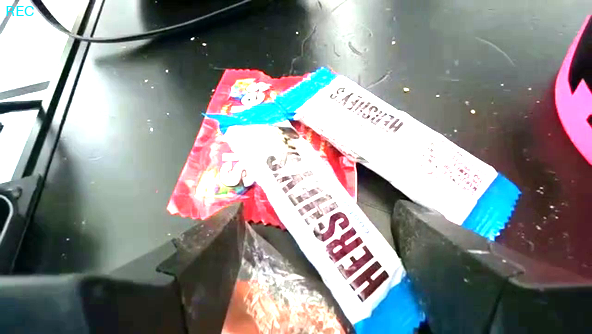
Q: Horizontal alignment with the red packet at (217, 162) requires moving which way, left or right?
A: Left
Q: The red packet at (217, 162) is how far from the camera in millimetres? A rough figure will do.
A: Roughly 132 millimetres
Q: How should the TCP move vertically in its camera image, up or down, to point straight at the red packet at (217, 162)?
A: Up
